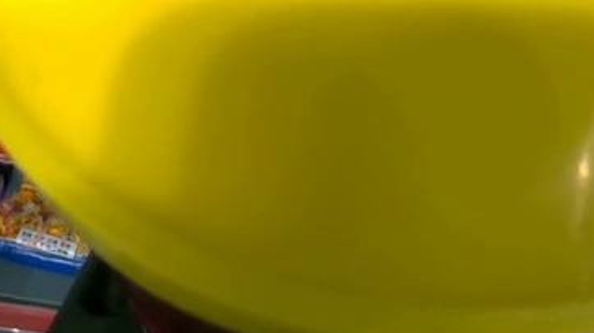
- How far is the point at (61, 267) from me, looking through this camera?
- The camera is 60.8 centimetres from the point at (61, 267).
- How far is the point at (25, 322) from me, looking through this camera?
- The camera is 61.0 centimetres from the point at (25, 322).
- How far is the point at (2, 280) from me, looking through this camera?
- The camera is 60.3 centimetres from the point at (2, 280).
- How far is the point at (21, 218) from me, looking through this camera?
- The camera is 61.8 centimetres from the point at (21, 218).
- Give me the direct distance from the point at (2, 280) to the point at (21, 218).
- They're about 7.7 centimetres apart.
